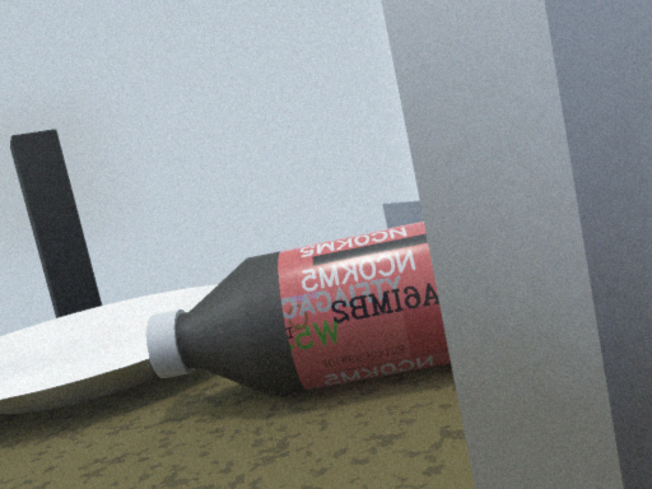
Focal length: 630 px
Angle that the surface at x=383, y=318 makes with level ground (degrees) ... 89
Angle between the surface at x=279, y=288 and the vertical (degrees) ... 39
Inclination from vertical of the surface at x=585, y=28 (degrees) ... 0
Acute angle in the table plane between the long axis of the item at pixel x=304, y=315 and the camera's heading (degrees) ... 86
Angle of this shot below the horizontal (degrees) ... 7
